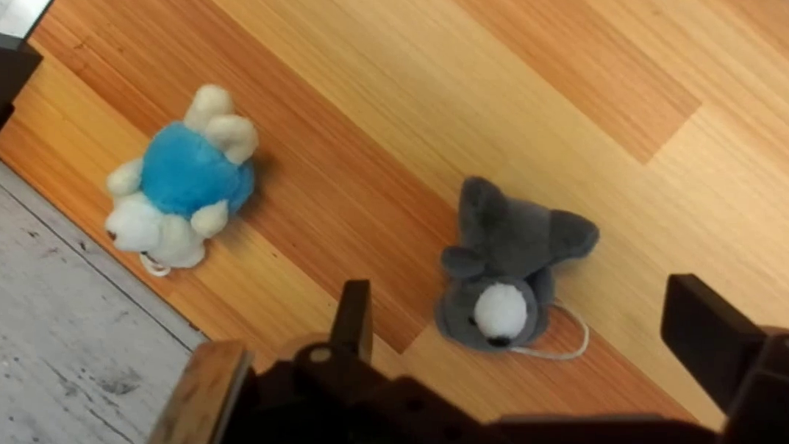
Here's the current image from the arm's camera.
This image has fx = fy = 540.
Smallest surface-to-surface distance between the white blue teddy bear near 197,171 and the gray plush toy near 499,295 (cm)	7.5
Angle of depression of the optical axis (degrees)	80
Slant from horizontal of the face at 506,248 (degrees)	13
